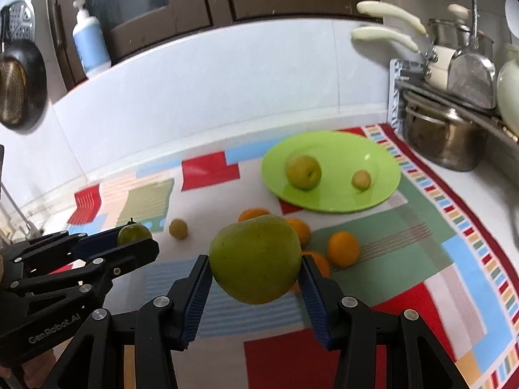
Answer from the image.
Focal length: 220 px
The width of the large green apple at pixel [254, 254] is 5 centimeters.
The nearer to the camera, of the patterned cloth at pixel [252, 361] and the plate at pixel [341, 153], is the patterned cloth.
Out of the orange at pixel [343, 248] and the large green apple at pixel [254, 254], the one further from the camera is the orange.
